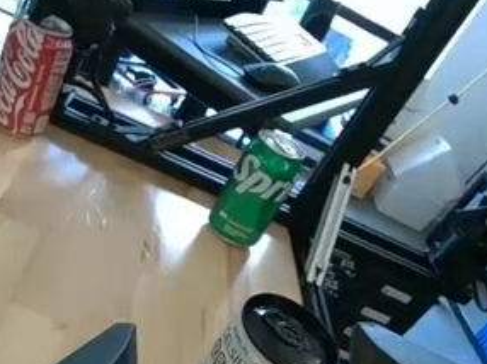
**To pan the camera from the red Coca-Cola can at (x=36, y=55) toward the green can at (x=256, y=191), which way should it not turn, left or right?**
Left

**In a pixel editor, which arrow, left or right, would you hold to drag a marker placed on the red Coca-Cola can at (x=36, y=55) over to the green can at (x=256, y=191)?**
Right

